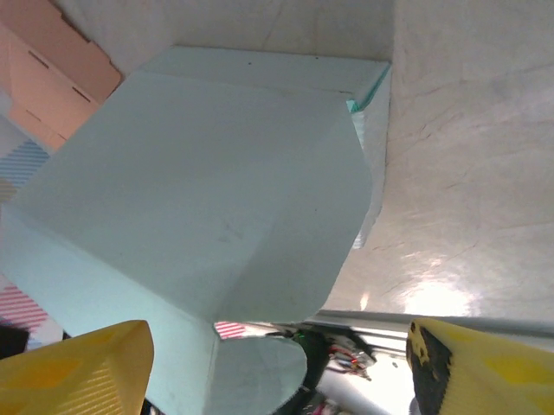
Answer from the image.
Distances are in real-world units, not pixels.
The distance from point (377, 123) to point (207, 282) is 11 cm.
Point (207, 282) appears at a camera distance of 11 cm.
The depth of point (377, 123) is 17 cm.
